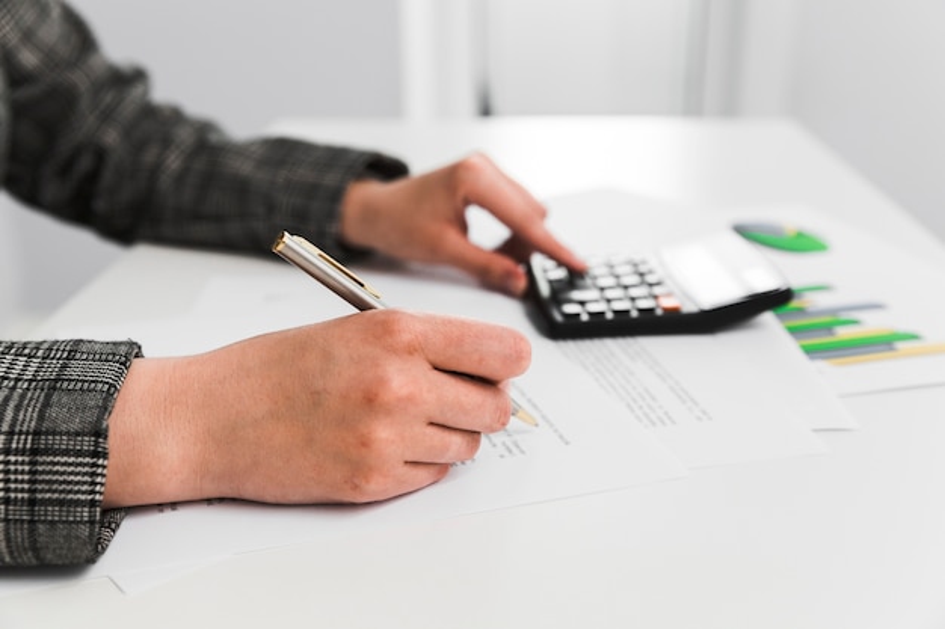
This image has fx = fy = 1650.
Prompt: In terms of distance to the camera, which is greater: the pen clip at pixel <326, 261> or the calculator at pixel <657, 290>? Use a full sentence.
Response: Between the calculator at pixel <657, 290> and the pen clip at pixel <326, 261>, the one that lies farther from the camera is the calculator.

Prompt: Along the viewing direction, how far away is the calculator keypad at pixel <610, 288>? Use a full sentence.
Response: Seen from the camera, the calculator keypad at pixel <610, 288> lies at a depth of 0.759 m.

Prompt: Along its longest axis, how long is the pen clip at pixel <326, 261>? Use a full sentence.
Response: Measured along its longest side, the pen clip at pixel <326, 261> is about 0.041 m.

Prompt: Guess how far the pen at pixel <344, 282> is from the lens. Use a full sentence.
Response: Relative to the camera, the pen at pixel <344, 282> sits at a depth of 0.615 m.

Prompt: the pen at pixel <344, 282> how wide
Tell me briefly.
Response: The pen at pixel <344, 282> has a width of 0.010 m.

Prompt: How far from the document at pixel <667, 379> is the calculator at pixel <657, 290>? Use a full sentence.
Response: A straight line from the calculator at pixel <657, 290> to the document at pixel <667, 379> would be 0.071 m long.

